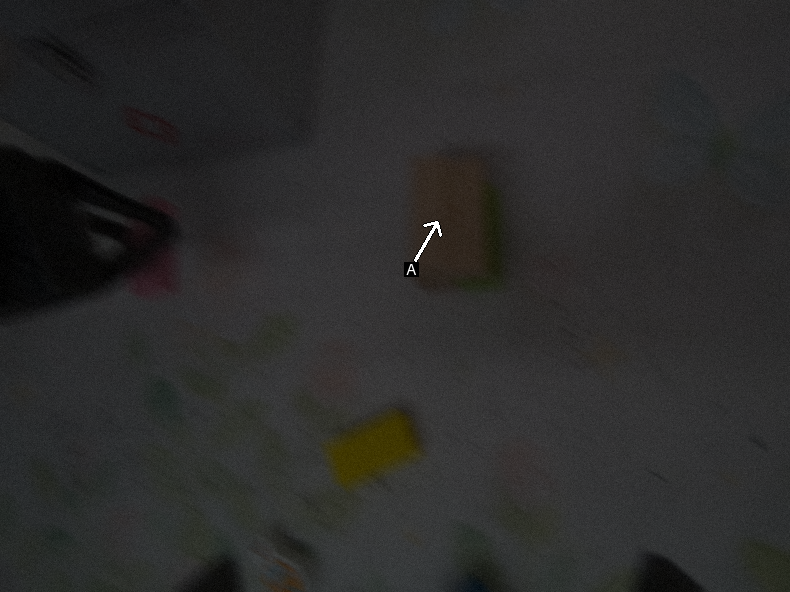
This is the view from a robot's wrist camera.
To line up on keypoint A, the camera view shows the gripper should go up.
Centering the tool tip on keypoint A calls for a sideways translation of 0.1 inches right.
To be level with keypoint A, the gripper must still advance 8.3 inches.
